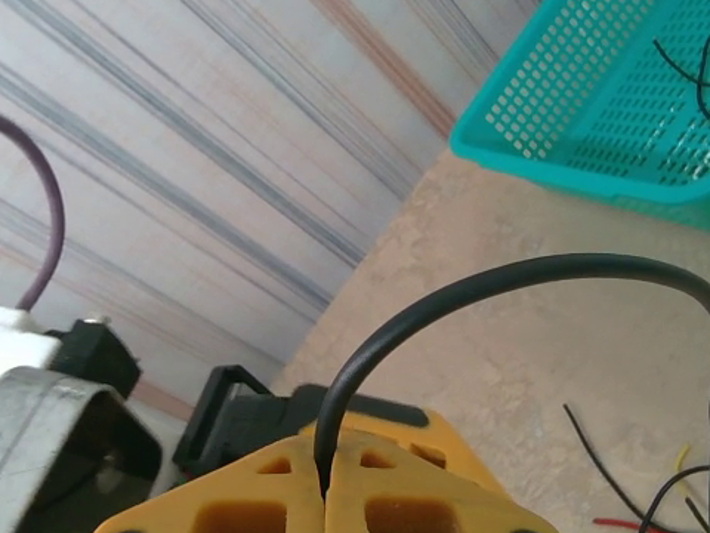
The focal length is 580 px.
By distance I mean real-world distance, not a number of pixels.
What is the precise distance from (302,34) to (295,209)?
21.3 centimetres

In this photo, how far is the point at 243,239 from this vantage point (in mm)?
728

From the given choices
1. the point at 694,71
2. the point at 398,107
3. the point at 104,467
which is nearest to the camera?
the point at 104,467

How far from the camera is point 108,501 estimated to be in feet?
0.422

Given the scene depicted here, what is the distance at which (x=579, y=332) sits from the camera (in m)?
0.482

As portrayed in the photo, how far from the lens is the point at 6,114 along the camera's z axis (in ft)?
1.856

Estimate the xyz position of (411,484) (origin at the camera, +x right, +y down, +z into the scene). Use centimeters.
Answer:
(0.7, 2.8, 7.6)

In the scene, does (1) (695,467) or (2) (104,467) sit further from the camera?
(1) (695,467)

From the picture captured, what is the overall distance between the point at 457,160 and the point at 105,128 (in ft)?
1.331

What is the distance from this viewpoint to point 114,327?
686 millimetres

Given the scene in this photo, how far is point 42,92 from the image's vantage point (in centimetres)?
57.4

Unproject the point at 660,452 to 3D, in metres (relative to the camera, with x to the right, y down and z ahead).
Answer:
(0.202, 0.123, 0.396)

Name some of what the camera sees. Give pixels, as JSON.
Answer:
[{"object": "black cable", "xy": [565, 262]}]

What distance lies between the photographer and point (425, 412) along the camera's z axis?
159 millimetres

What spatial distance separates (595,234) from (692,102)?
14.1 cm

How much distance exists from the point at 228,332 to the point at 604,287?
1.521 feet

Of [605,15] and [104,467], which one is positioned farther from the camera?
[605,15]

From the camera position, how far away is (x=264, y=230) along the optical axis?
0.737 meters
